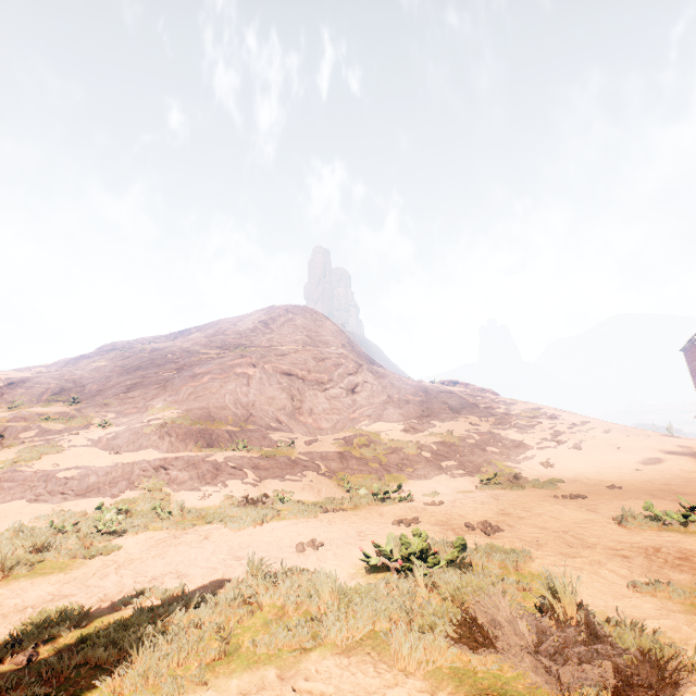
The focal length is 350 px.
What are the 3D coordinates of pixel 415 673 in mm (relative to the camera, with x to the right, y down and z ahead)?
(464, 2225, 2377)

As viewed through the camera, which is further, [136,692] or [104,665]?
[104,665]

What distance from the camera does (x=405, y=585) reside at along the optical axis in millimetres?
3949

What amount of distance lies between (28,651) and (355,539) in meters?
4.68

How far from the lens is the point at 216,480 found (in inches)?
509

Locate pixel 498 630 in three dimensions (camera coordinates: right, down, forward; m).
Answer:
(1.01, 1.89, 2.33)

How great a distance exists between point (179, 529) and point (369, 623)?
6569 millimetres

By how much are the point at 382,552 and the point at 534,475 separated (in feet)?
41.7

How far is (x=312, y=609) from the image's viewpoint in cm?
360

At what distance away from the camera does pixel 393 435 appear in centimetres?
1966

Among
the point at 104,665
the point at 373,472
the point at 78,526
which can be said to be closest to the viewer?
the point at 104,665

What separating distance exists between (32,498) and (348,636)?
13518 millimetres

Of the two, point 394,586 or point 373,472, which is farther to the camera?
point 373,472

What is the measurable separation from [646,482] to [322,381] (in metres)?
18.6

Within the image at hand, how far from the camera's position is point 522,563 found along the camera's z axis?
4777 millimetres

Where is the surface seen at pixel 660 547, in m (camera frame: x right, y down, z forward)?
(4.70, 3.00, 5.23)

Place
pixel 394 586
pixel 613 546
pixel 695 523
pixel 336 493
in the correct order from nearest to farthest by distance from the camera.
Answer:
pixel 394 586, pixel 613 546, pixel 695 523, pixel 336 493

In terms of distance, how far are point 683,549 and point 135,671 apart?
22.9 ft

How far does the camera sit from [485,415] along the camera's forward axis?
2347cm

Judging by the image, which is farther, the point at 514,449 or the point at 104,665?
the point at 514,449

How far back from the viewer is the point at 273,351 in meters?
27.8

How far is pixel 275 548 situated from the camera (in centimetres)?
616

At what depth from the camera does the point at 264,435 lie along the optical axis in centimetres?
1811
